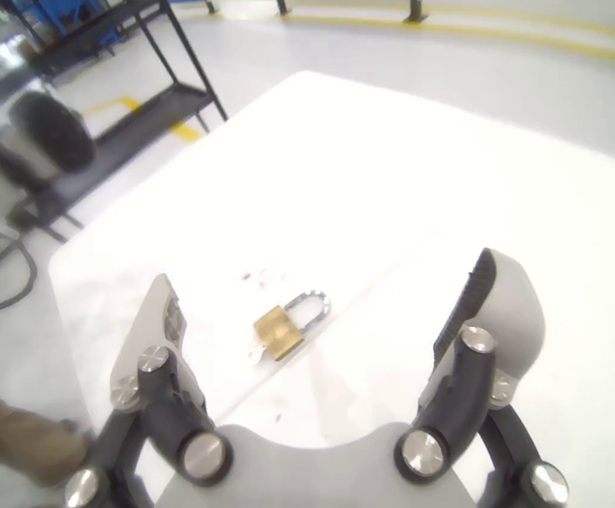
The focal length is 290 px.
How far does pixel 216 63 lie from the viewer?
8.678 feet

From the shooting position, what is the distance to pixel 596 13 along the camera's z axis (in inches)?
47.82

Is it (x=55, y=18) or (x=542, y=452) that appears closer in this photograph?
(x=542, y=452)

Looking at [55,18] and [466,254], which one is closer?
[466,254]

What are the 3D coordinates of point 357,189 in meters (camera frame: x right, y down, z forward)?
(0.063, -0.082, 0.363)

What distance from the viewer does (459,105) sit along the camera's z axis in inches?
52.25

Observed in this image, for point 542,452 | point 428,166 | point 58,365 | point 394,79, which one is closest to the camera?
point 542,452

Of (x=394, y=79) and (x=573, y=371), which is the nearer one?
(x=573, y=371)

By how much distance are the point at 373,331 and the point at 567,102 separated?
5.108 ft

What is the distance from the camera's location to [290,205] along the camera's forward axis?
0.386 m

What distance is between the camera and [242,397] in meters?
0.267

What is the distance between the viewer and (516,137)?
0.326 metres

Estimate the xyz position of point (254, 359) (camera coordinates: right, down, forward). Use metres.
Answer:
(-0.052, 0.103, 0.284)

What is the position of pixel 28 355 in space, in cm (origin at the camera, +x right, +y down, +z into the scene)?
(-140.5, 50.7, 142.0)

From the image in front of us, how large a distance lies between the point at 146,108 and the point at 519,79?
69.58 inches

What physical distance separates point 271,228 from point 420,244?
0.185 metres

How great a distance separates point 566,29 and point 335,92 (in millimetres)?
1828

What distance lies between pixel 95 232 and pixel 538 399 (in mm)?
618

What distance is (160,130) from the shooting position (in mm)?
1180

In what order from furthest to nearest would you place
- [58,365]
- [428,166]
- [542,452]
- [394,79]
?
[394,79] > [58,365] > [428,166] > [542,452]

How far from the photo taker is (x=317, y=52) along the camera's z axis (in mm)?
2103

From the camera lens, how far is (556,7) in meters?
1.329

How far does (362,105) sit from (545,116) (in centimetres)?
120.1
